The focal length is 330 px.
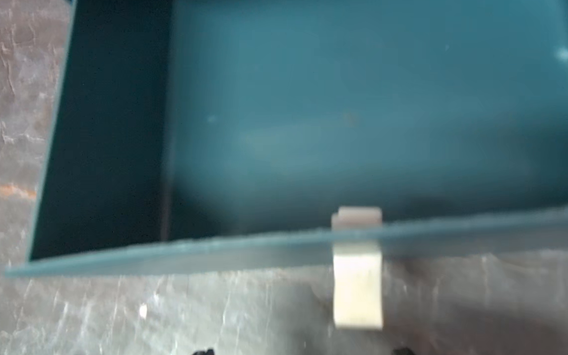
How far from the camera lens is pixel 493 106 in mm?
130

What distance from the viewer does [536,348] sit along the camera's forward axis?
0.345 ft

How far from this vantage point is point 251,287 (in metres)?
0.14

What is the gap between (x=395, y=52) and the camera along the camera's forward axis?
146 mm

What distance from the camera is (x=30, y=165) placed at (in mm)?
200

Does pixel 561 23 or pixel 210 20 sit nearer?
pixel 561 23

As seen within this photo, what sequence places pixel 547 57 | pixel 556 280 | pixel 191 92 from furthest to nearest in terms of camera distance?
1. pixel 191 92
2. pixel 547 57
3. pixel 556 280

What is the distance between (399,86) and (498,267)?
76 millimetres

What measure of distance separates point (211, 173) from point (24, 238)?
0.377 feet

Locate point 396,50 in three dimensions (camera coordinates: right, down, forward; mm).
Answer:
(50, -52, 146)

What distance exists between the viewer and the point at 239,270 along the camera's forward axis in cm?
14.2

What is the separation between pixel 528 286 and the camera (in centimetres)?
11.1

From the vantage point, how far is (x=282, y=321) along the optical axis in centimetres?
13.1

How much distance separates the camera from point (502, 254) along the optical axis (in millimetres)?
116

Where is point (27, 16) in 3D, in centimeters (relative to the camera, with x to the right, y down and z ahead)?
(-18.5, -10.8, 24.9)

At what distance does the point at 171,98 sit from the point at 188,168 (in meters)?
0.04

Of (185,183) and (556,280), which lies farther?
(185,183)

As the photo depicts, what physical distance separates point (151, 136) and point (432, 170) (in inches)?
4.87

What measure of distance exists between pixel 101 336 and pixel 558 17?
0.23m

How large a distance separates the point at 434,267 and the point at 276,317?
0.208 ft

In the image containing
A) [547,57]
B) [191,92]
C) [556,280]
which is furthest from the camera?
[191,92]

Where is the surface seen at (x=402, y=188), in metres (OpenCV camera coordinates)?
(0.047, 0.004, 0.131)

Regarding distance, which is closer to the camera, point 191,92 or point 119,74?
point 119,74
